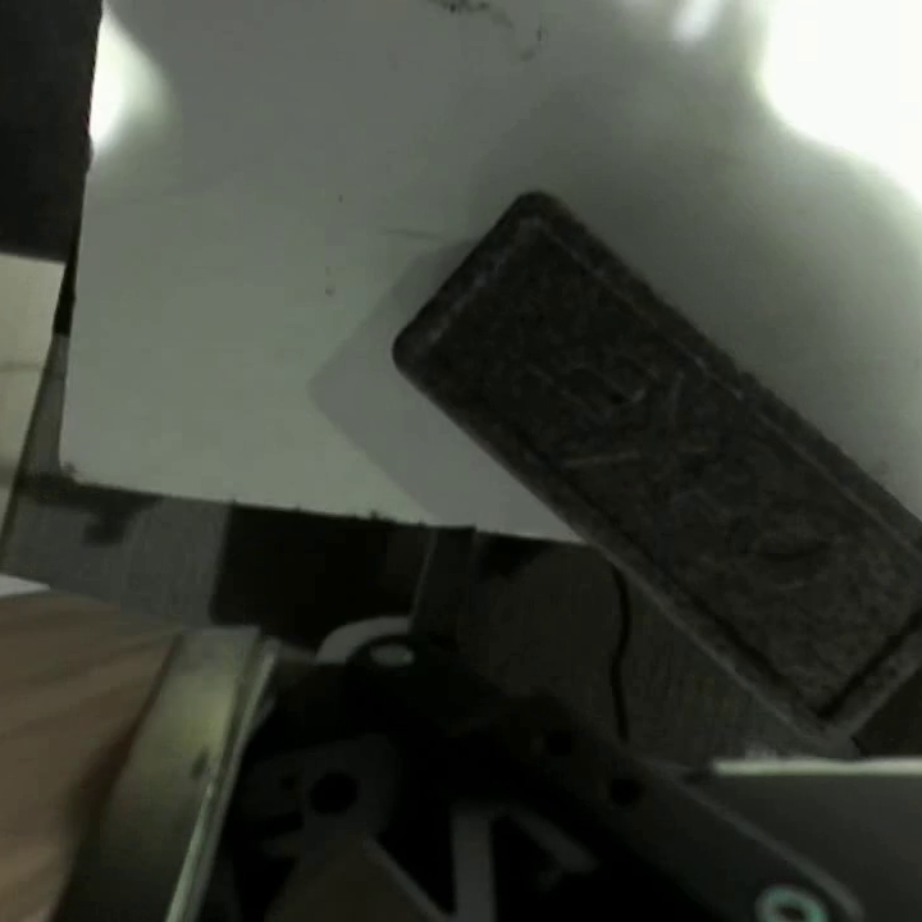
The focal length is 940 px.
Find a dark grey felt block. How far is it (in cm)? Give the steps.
Location: (687, 461)
Endpoints: (454, 271), (913, 673)
Size in the image = sqrt((913 - 454)**2 + (673 - 271)**2) = 610 px
Physical size ~ 12.0 cm
Depth = focal length * physical size / size in the image = 940 * 12.0 / 610 = 18.5 cm
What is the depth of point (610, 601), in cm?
104.6
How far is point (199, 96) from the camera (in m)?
0.240
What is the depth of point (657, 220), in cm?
22.1
